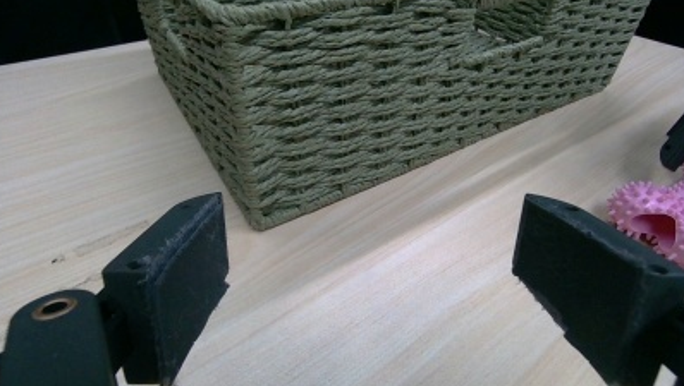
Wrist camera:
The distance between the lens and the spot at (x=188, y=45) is 21.3 centimeters.
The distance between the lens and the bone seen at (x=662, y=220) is 20.8 centimeters.
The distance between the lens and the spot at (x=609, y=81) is 36.7 centimeters.
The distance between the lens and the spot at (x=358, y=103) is 21.0 centimeters.
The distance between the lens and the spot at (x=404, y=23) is 19.7 centimeters.
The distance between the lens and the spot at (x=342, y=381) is 16.4 centimeters.
